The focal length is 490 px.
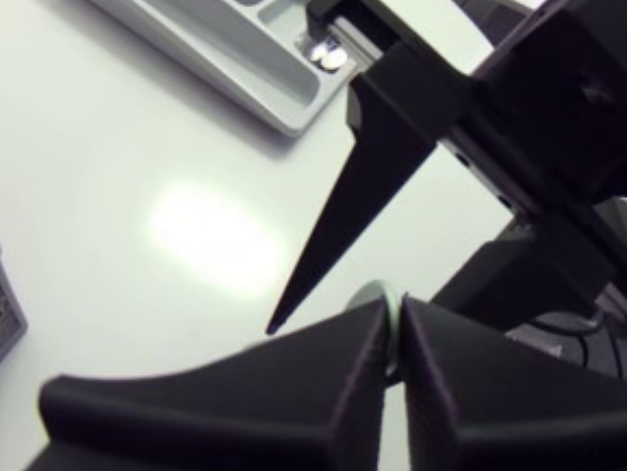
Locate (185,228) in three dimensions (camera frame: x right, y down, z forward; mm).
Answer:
(-104, -4, 389)

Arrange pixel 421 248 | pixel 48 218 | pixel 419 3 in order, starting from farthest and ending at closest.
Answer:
pixel 419 3 → pixel 421 248 → pixel 48 218

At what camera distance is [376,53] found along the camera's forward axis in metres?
0.15

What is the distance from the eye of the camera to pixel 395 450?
1.182 ft

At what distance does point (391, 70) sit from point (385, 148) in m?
0.02

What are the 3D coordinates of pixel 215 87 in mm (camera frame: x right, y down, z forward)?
(-99, -141, 460)

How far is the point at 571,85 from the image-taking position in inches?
4.16

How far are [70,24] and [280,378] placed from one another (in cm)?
50.8

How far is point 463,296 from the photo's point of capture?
14.0 centimetres

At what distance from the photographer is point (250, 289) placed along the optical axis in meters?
0.39

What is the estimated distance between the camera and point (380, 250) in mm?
451

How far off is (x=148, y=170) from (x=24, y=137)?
11.8cm

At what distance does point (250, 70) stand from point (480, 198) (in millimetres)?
294

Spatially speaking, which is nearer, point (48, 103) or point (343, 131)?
point (48, 103)

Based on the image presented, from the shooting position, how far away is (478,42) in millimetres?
727

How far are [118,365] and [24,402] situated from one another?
0.249ft

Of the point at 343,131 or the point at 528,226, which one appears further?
the point at 343,131

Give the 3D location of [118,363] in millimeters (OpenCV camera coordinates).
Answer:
(-139, 91, 320)

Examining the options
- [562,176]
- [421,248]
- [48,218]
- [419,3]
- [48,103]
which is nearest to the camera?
[562,176]

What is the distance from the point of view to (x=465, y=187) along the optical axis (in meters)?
0.54

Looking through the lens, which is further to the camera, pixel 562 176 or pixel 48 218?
pixel 48 218

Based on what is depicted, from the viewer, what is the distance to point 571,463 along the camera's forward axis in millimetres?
38

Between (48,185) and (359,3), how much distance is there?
0.32m
